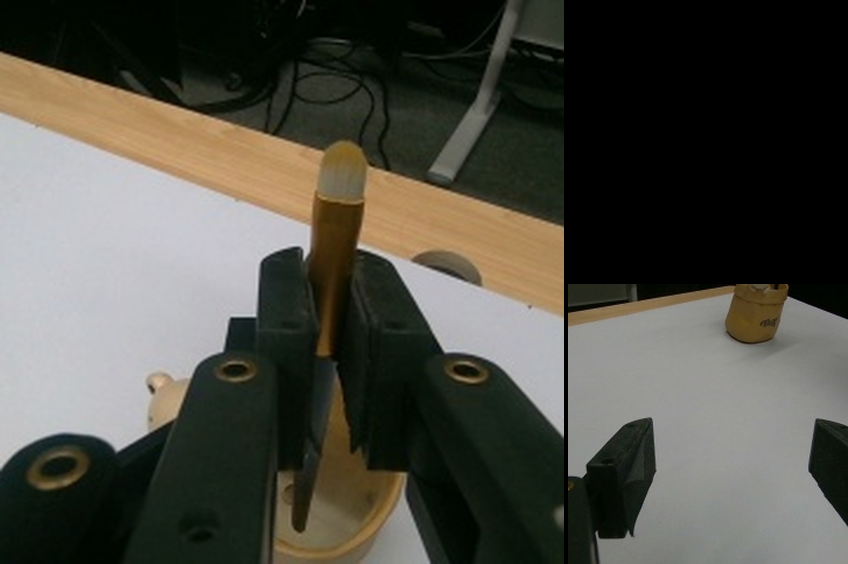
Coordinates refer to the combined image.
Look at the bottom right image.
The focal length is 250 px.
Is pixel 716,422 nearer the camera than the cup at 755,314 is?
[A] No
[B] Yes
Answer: B
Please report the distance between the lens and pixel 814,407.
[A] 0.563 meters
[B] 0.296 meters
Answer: B
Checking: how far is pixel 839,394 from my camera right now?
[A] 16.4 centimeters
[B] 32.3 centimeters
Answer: B
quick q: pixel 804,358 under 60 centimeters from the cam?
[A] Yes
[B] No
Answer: A
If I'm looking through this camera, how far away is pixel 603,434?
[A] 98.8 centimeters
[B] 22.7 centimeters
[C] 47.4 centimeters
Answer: B
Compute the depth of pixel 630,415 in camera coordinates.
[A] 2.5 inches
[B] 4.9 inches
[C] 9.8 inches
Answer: C
